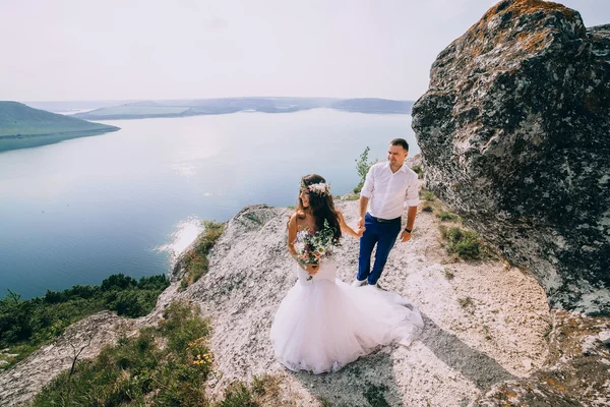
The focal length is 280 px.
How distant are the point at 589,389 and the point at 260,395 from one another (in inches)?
184

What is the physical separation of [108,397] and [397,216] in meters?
7.66

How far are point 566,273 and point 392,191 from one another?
9.12ft

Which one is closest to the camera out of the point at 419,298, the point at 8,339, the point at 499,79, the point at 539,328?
the point at 499,79

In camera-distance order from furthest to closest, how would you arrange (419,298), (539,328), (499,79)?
(419,298), (539,328), (499,79)

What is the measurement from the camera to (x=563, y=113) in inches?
159

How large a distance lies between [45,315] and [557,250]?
33.4 meters

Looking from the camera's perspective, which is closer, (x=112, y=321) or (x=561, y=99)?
(x=561, y=99)

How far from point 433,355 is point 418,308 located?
48.4 inches

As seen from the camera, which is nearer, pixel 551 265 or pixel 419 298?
pixel 551 265

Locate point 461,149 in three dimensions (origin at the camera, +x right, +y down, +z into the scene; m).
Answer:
(2.30, -0.80, 4.20)

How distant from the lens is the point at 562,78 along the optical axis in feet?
12.8

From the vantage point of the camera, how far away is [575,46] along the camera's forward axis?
3.89m

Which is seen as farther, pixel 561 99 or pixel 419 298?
pixel 419 298

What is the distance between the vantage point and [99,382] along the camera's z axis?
710cm

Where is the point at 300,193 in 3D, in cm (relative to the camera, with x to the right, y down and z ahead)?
(-8, -17, 501)

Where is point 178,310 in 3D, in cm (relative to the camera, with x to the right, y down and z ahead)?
(-458, 388, 1032)

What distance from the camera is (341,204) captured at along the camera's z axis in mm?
14664

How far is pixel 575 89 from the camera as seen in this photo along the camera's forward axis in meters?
4.01

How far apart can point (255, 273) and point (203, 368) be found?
4.13 m

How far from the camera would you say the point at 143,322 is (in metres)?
10.8

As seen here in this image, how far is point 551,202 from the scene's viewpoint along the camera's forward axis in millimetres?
4094

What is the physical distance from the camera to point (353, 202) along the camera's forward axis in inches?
570
